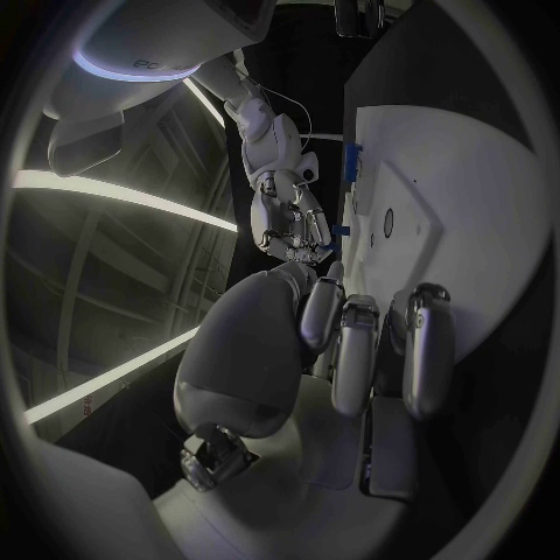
Seen from the camera, the point at (x=179, y=142) lies at a depth of 1.9 m.
The camera is separated from the point at (x=153, y=258) by 2.0 m.
The camera's distance to the point at (x=180, y=169) comes out to 2.1 m.
For the point at (x=366, y=176) versus the point at (x=377, y=256), closer to the camera is the point at (x=377, y=256).
